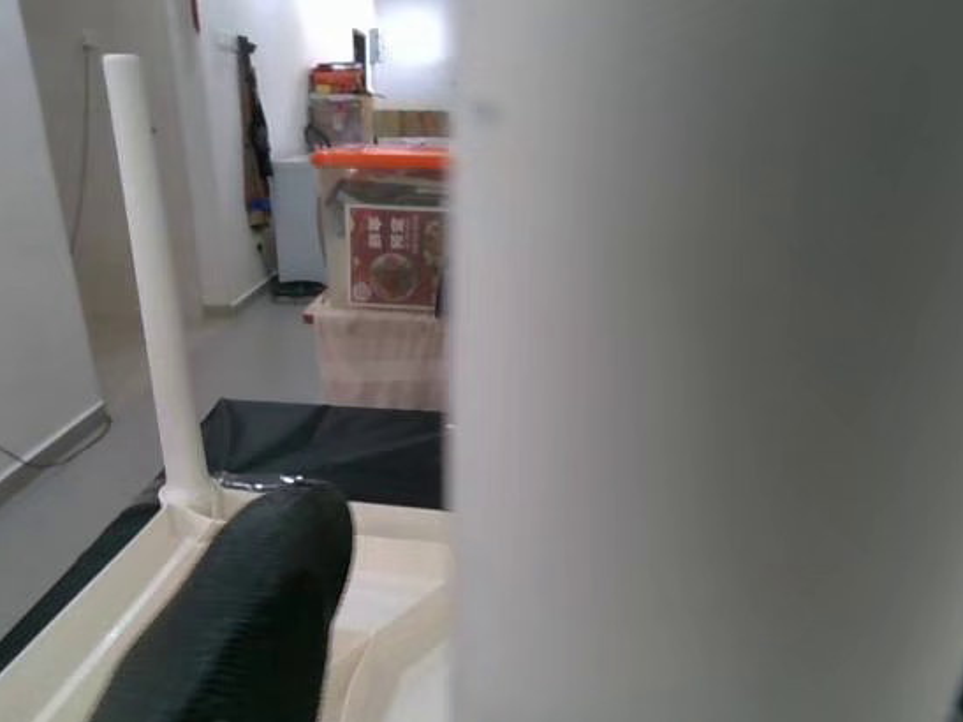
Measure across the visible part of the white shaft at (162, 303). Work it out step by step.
True span ≈ 34.2 cm
Edges: (128, 54), (190, 508)
Span in the image = √((190 − 128)² + (508 − 54)²) = 458 px
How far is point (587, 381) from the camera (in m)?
0.06
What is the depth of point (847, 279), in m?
0.05
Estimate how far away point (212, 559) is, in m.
0.08
